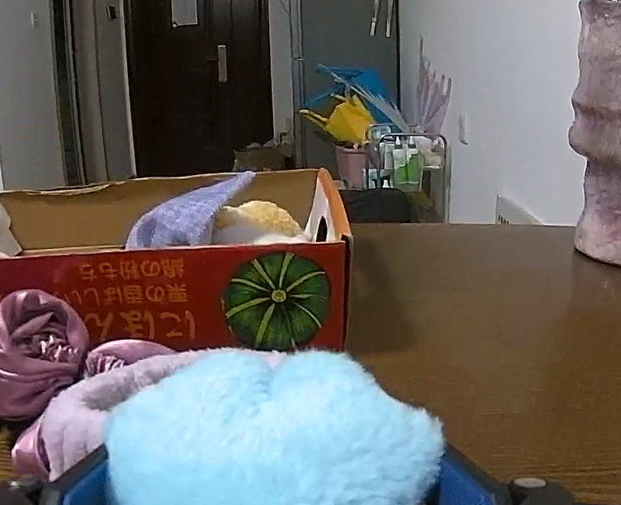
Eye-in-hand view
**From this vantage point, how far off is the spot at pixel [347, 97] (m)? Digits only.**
2.63

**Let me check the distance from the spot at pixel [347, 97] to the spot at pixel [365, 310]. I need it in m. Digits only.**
2.37

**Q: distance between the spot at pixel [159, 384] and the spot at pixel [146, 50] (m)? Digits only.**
4.89

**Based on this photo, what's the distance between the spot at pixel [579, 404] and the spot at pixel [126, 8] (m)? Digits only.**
4.92

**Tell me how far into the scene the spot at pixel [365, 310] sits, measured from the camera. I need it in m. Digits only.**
0.39

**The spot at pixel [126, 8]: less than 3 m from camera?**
No.

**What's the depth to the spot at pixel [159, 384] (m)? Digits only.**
0.13

